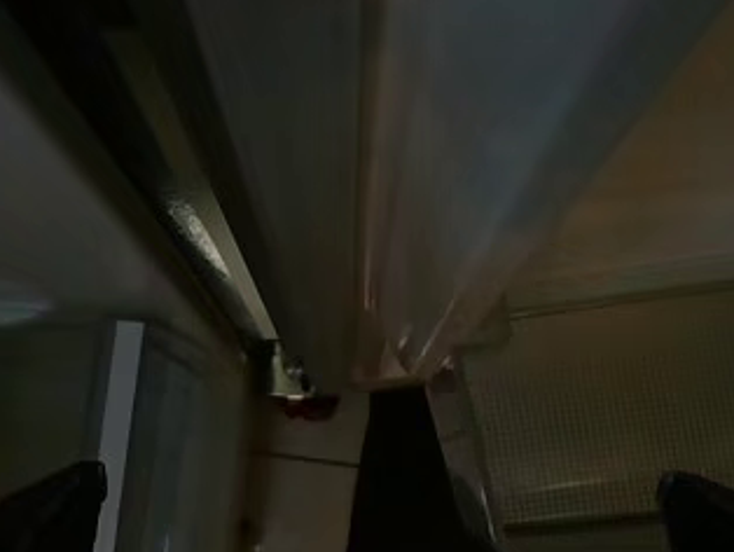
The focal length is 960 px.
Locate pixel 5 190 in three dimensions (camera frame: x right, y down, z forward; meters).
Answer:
(-0.099, -0.023, 0.259)

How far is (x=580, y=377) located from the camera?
1.925ft

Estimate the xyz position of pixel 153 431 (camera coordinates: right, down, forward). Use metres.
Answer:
(-0.102, 0.074, 0.445)

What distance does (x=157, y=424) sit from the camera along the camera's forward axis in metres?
0.457

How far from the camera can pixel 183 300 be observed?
0.408 m

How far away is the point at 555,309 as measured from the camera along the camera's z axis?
1.956ft

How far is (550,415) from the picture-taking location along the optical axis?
1.902 feet

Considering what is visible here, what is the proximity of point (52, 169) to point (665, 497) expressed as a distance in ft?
0.591

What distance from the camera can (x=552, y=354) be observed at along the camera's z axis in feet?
1.935

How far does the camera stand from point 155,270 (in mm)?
347

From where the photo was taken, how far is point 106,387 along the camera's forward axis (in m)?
0.398

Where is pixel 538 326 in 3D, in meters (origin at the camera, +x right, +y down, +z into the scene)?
(0.105, 0.032, 0.594)

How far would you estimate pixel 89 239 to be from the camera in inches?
12.02
